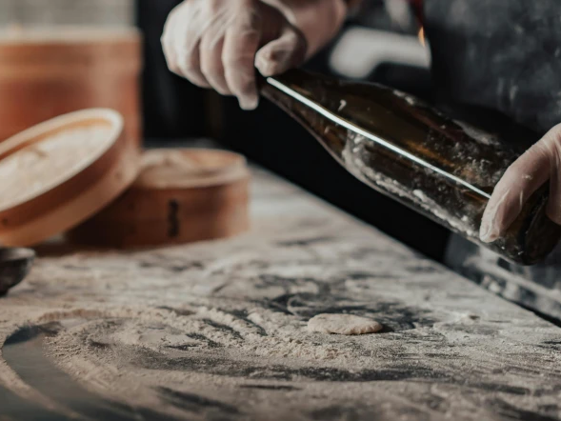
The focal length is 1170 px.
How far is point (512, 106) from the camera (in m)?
1.01
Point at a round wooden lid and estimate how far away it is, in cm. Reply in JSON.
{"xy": [42, 181], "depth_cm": 112.4}
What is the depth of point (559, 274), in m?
0.97
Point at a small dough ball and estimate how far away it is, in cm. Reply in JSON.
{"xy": [343, 324], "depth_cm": 89.1}
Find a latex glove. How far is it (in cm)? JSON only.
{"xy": [231, 41], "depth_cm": 100.6}
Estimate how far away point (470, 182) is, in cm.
88.1
